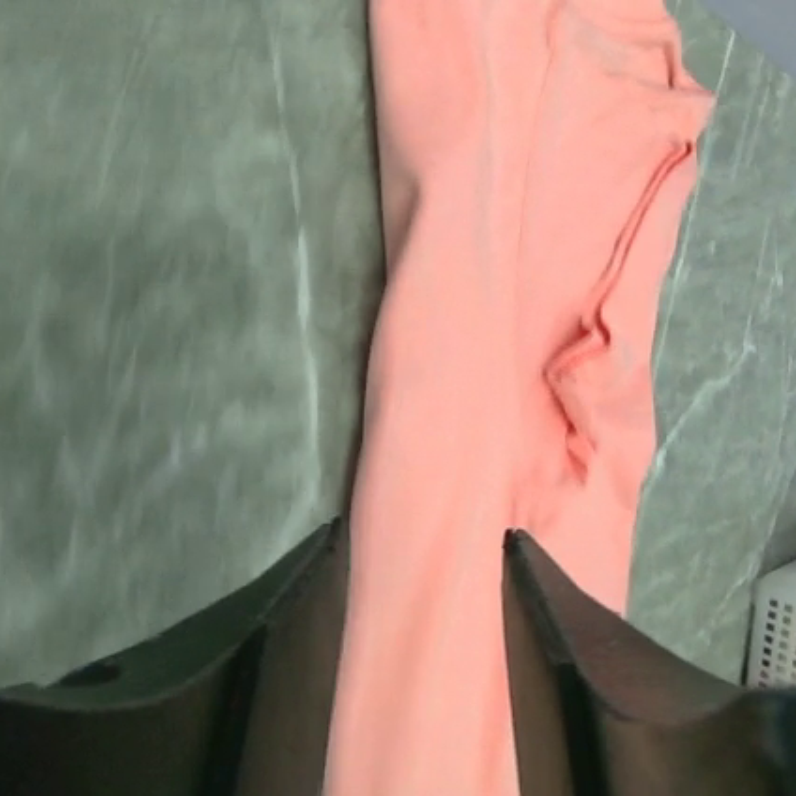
What left-right shift would put the TCP in line with the pink cloth at (541, 122)? In cm, please.

right 4.2

Along the approach axis, how far is the pink cloth at (541, 122) ahead of the jaws? In cm, please.

23.9

